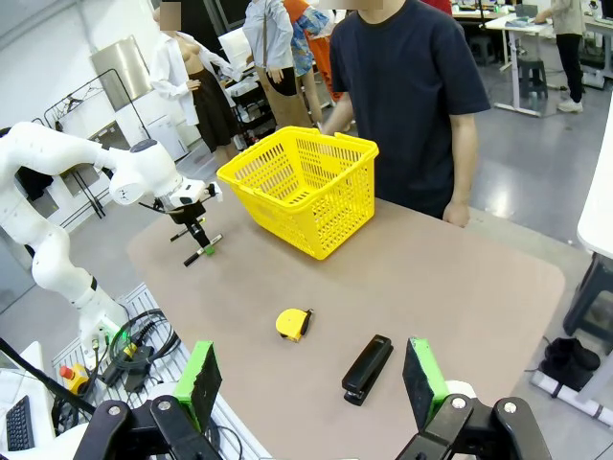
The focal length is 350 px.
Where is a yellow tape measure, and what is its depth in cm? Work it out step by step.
Pixel: (292, 324)
Edge pixels: (277, 319), (308, 327)
Size in the image = √((308 - 277)² + (327 - 319)²) = 32 px
Real size ≈ 6.3 cm
Distance = focal length · real size / size in the image = 350 · 6.3 / 32 = 68.9 cm
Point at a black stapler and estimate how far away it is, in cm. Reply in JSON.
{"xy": [369, 369], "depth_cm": 51.1}
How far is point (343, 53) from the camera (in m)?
0.854
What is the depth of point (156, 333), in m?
0.966
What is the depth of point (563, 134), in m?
2.366
